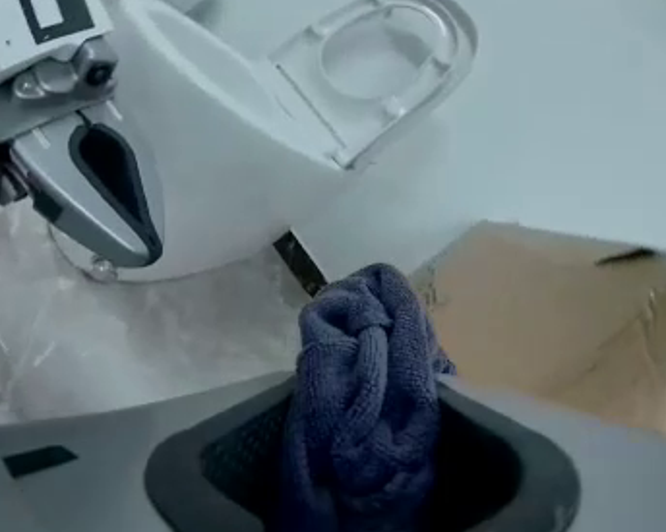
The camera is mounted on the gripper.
**Does the spot at (x=107, y=327) fall at a range of less than 22 cm from the camera? Answer yes or no.**
No

**Find which of the spot at (x=200, y=186) and the spot at (x=246, y=345) lies farther from the camera.**
The spot at (x=246, y=345)

**camera to the spot at (x=597, y=298) distance pls
Answer in cm.**
15.7 cm

